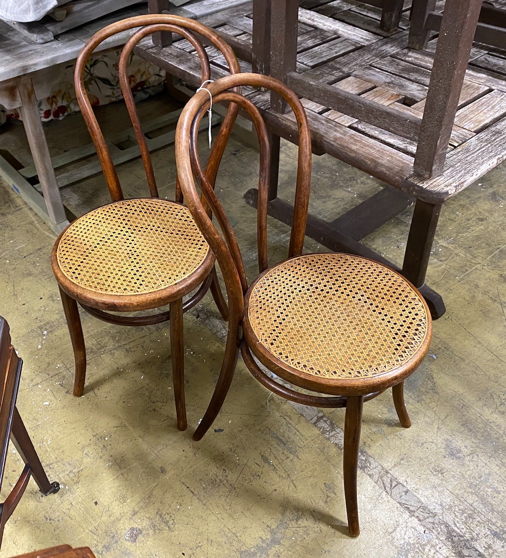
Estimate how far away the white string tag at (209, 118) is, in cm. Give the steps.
Edges: (211, 79), (209, 147)
Actual size ≈ 14.7 cm
Size in pixels = √((211 - 209)² + (147 - 79)²) = 68 px
Focal length ≈ 550 px
Depth = focal length × actual size / size in pixels = 550 × 14.7 / 68 = 118.9 cm
